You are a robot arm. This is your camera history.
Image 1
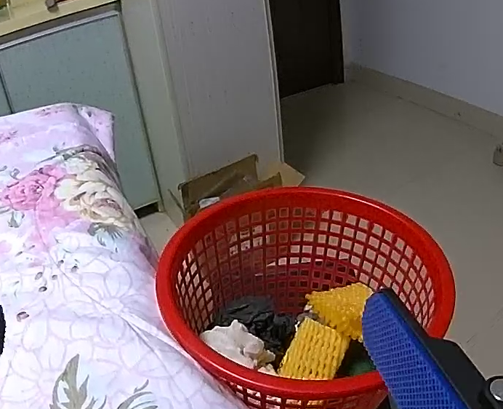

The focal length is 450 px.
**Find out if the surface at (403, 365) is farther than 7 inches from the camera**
Nope

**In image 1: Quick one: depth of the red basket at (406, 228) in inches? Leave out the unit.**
13.3

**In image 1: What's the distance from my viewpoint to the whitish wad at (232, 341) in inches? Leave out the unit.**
11.9

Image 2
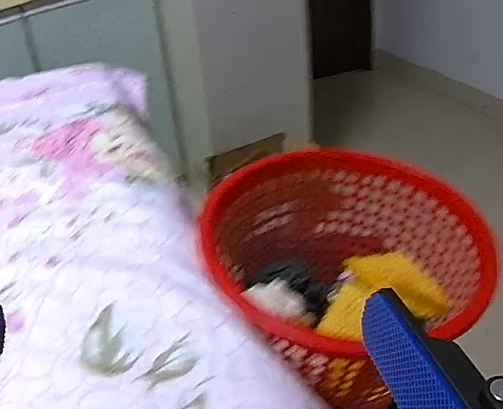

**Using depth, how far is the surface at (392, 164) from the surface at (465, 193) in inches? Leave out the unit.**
48.1

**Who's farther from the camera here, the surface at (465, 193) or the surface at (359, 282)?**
surface at (465, 193)

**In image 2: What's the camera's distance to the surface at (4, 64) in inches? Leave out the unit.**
41.0

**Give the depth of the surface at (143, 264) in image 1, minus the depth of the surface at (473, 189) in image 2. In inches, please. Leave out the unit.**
-44.0

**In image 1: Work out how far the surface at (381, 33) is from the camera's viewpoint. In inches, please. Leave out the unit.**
84.6

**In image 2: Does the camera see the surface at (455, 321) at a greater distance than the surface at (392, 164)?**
Nope

